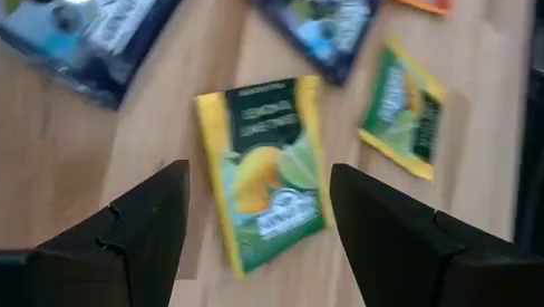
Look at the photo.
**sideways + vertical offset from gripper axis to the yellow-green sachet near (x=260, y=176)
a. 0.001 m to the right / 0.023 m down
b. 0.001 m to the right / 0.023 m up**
a. 0.001 m to the right / 0.023 m down

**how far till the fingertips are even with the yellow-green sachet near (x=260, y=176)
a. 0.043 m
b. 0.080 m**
a. 0.043 m

